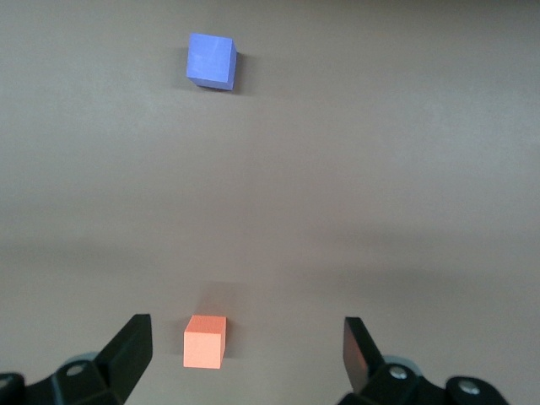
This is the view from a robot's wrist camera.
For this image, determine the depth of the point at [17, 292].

About 56.6 centimeters.

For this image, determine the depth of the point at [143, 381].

About 60.0 centimeters.

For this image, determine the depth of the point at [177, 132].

About 52.4 centimeters.

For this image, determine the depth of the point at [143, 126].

About 52.2 centimeters.

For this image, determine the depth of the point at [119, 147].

About 52.7 centimeters.

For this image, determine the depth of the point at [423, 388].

About 10.1 centimeters.

